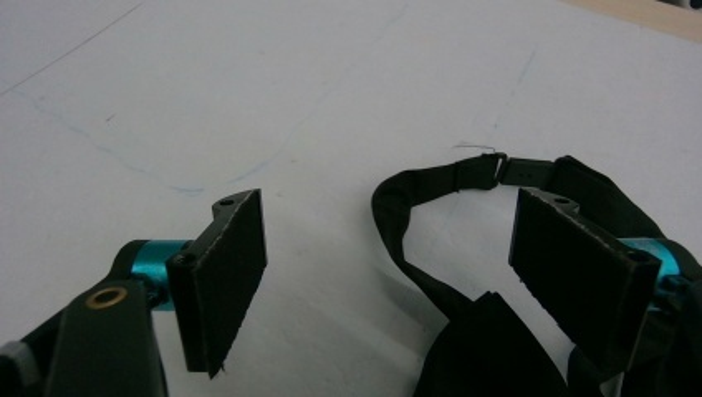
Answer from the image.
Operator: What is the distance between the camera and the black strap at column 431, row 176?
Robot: About 0.135 metres.
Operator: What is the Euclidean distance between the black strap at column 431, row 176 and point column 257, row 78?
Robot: About 0.097 metres.
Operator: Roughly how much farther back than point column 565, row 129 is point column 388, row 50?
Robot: About 0.027 metres.
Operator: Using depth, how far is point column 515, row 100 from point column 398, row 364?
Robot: About 0.127 metres.
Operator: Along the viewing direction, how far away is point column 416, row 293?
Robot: About 0.119 metres.
